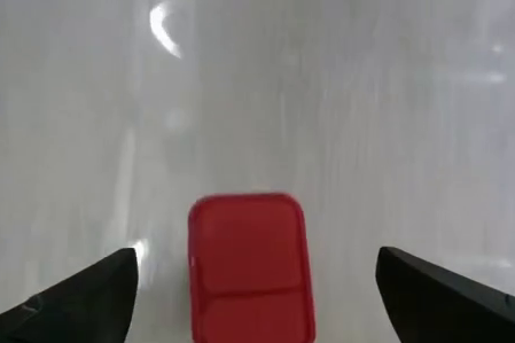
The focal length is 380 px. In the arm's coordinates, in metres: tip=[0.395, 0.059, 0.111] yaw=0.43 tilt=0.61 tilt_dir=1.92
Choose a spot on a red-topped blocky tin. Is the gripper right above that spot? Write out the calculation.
Red-topped blocky tin: at (250, 277)
Spot straight below the gripper: (253, 276)
Offset right in the image ≈ -0.001 m
Offset up in the image ≈ 0.000 m
Image right, in the arm's axes = (cos(yaw), sin(yaw)) = (cos(0.43), sin(0.43)) = (0.909, 0.417)
Image up, in the arm's axes = (-sin(yaw), cos(yaw)) = (-0.417, 0.909)
Move = offset right × image right + offset up × image up = -0.001 × (0.909, 0.417) + 0.000 × (-0.417, 0.909) = (-0.001, 0.000) m
Target = tip + move = (0.395, 0.059) + (-0.001, 0.000) = (0.394, 0.059) m
Distance to move = √((-0.001)² + 0.000²) = 0.001 m
Lined up (within 0.02 m)? 0.001 < 0.02, so yes
